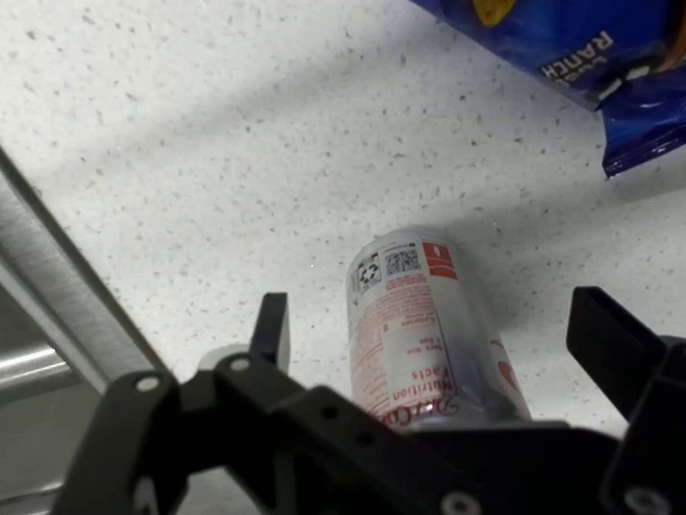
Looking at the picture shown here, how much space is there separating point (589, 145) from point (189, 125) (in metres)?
0.16

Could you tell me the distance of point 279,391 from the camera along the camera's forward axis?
0.10 meters

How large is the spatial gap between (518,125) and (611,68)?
5.5 cm

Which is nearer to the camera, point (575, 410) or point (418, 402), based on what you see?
point (418, 402)

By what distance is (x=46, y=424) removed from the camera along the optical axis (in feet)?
1.29

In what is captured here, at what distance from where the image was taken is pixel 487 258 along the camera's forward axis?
0.780 ft

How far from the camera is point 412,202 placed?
221 mm

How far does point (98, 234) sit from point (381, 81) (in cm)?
13.7

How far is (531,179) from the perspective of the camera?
0.22m

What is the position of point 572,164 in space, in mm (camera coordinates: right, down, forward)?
(93, -38, 212)

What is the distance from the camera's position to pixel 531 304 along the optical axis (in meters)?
0.25

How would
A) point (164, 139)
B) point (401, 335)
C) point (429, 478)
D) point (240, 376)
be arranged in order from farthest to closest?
point (164, 139)
point (401, 335)
point (240, 376)
point (429, 478)

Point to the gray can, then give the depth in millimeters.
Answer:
(402, 322), 177 millimeters

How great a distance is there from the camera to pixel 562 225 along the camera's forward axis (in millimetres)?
229

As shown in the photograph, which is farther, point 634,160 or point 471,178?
point 471,178

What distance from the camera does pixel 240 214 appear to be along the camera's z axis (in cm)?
22.2

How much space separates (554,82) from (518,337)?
14.2 centimetres

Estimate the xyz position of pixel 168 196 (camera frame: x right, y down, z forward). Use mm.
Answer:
(-73, -25, 216)
